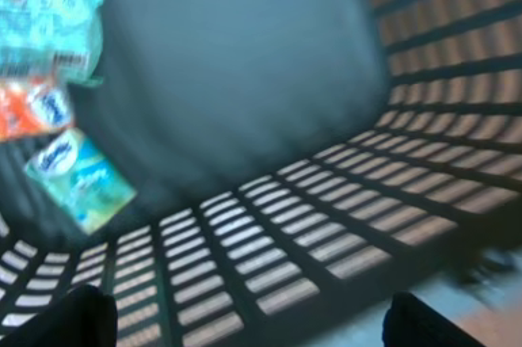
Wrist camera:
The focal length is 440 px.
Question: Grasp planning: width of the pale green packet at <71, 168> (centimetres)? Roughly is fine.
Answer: The width of the pale green packet at <71, 168> is 5 cm.

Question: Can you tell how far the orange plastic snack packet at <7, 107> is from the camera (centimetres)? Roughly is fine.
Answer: The orange plastic snack packet at <7, 107> lies at roughly 31 cm from the camera.

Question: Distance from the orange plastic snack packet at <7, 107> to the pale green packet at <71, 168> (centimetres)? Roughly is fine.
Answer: The actual distance between the pale green packet at <71, 168> and the orange plastic snack packet at <7, 107> is close to 6 cm.

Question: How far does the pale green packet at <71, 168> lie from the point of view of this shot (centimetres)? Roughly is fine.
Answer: The pale green packet at <71, 168> is at a depth of 34 cm.

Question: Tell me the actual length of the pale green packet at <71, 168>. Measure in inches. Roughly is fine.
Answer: The real-world length of the pale green packet at <71, 168> comes to approximately 3 in.

